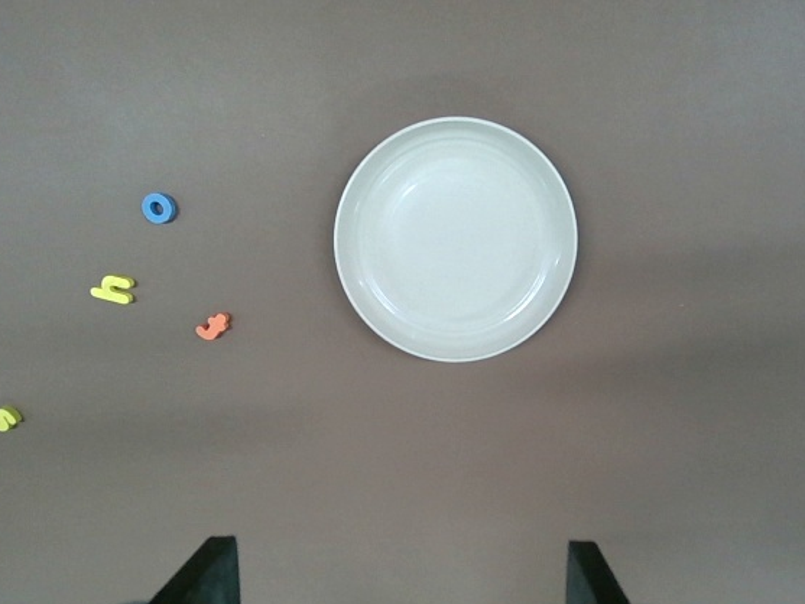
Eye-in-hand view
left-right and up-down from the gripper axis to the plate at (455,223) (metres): 0.023 right, then 0.129 up
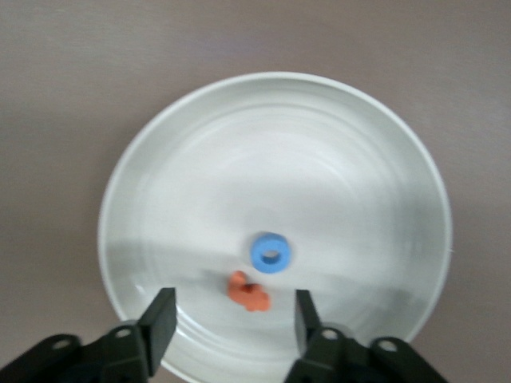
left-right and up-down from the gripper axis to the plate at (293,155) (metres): 0.032 right, then 0.079 up
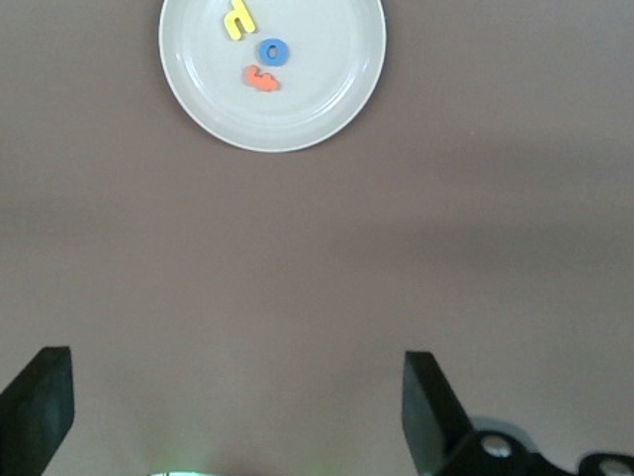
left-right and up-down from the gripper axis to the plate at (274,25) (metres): 0.009 right, then 0.138 up
